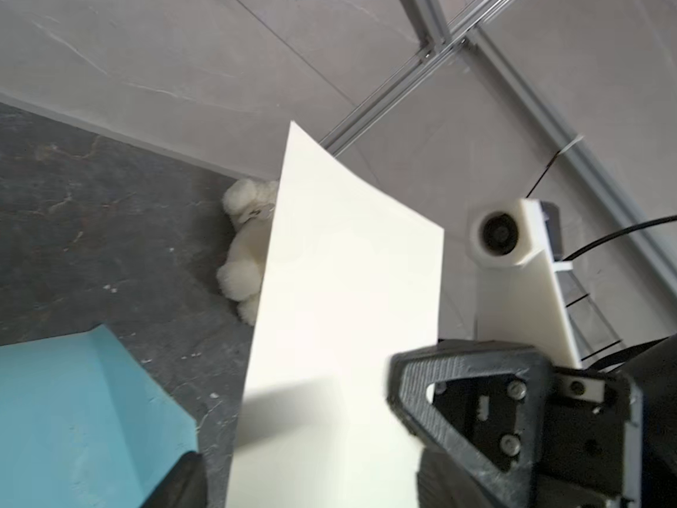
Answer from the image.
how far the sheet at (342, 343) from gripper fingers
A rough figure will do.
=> Something like 4 cm.
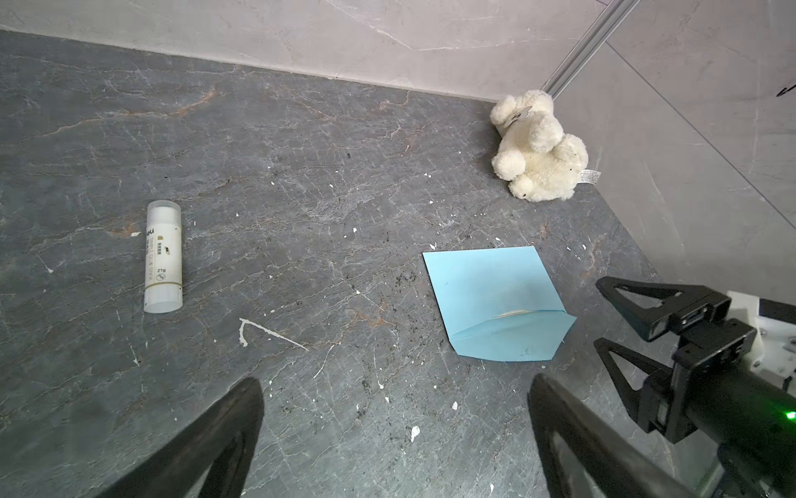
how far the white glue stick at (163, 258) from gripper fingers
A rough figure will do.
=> Something like 25 cm.
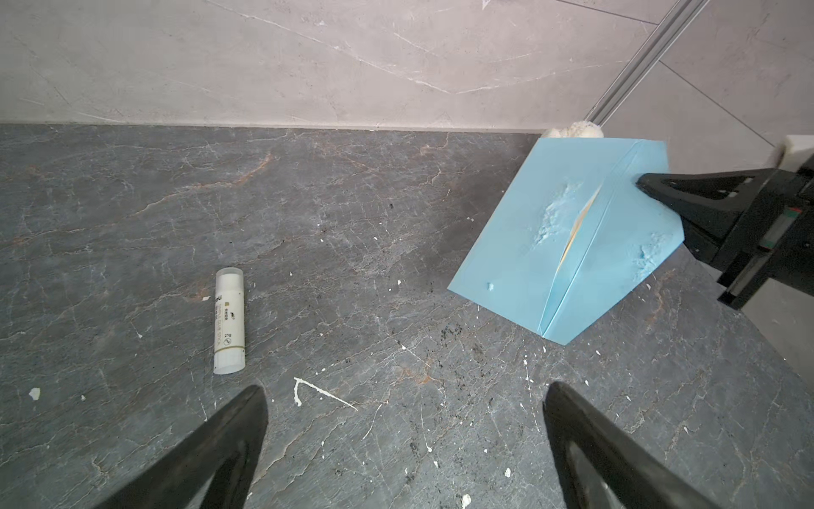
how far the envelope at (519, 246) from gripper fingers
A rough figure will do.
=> Something like 21 cm.
